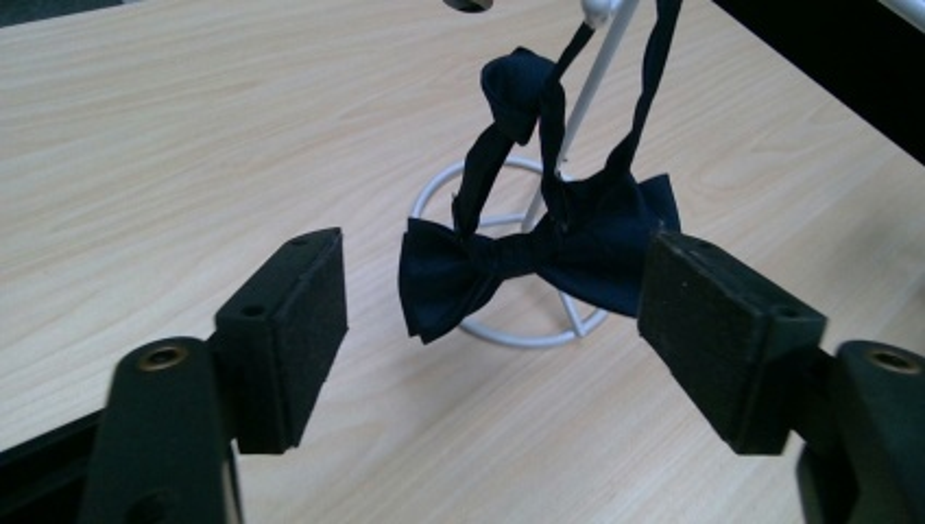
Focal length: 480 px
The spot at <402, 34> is 0 cm above the table.
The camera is 25 cm above the table.
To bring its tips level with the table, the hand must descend 15 cm.
